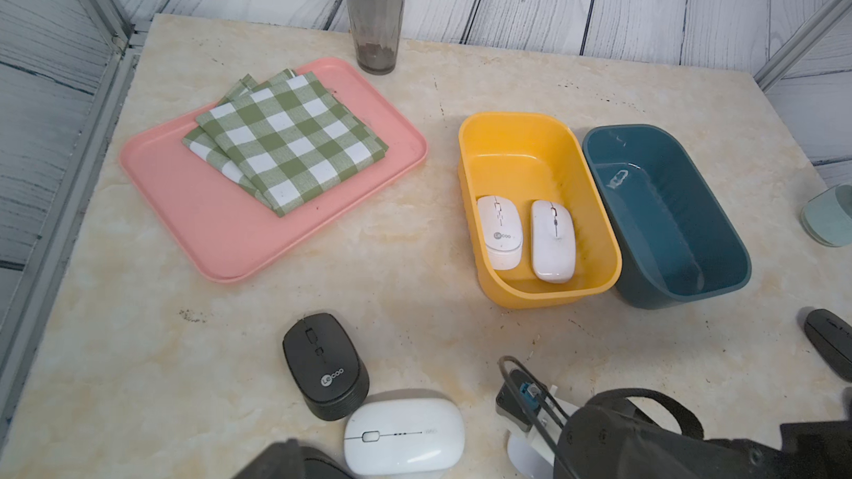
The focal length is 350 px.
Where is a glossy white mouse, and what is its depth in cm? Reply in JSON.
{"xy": [497, 210], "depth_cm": 42.5}
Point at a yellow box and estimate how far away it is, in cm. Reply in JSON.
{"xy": [521, 151], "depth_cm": 50.0}
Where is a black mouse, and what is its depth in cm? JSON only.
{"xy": [844, 349], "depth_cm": 44.4}
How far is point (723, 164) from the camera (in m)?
0.591
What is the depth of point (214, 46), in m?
0.482
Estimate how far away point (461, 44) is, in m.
0.605
